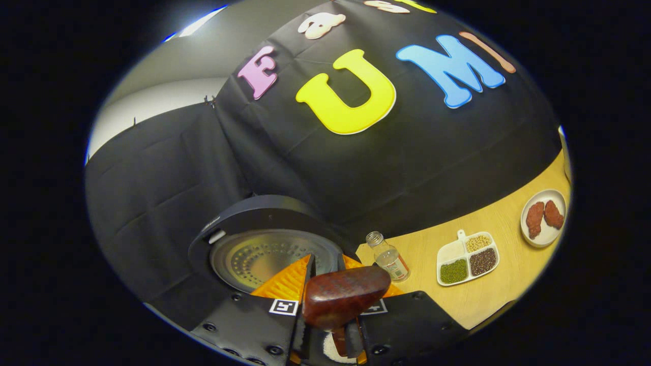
Q: the depth at the lid at <269, 254> (metres)? Answer in JSON.
A: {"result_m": 0.149}
Q: quick q: the surface at <380, 106> under 0.2 m from the cam? Answer in JSON.
A: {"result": false}
Q: Give the 3D distance separating the surface at <201, 191> and the lid at <269, 254>. Give it in metres. Answer in JSON.
A: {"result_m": 0.743}
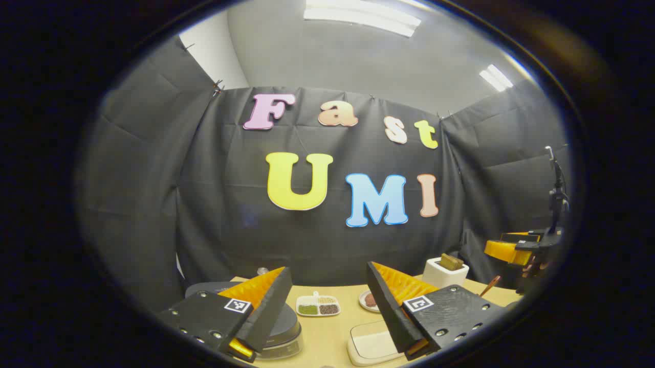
Q: the depth at the white chopstick holder at <444, 273> (metres)? Answer in JSON.
A: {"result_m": 0.430}
Q: quick q: the surface at <209, 239> under 2 m from the cam? Answer in JSON.
A: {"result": true}
Q: Give the 3D distance separating the surface at <335, 94> and the white chopstick holder at <444, 273>. Give it in metres. Answer in JSON.
A: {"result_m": 1.354}
